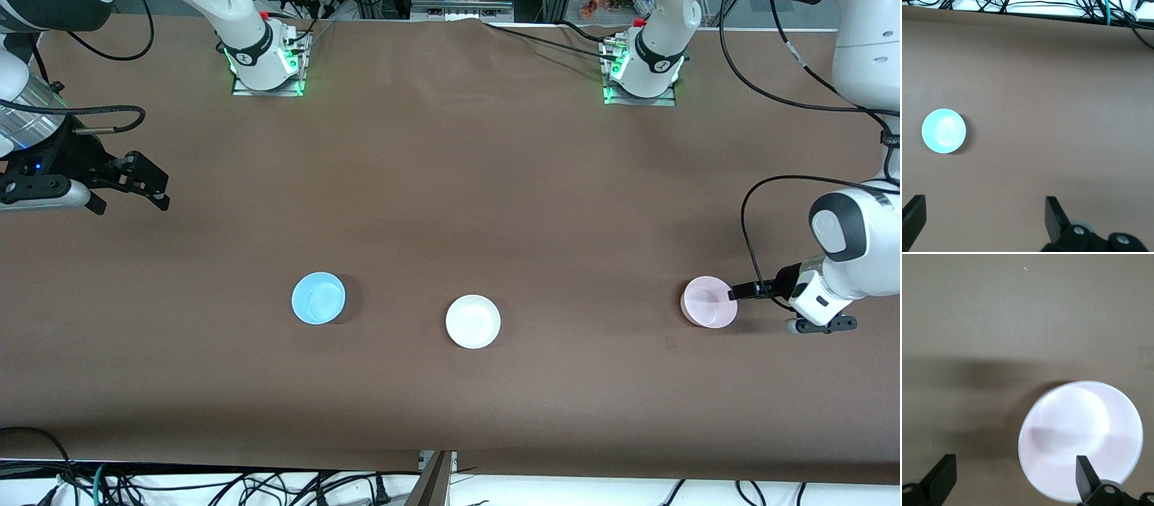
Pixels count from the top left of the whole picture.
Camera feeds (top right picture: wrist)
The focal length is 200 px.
The real-world width of the blue bowl located at (943, 131) is close to 12.1 centimetres.
The distance from the camera to the blue bowl located at (943, 131) comes out to 58.1 centimetres.
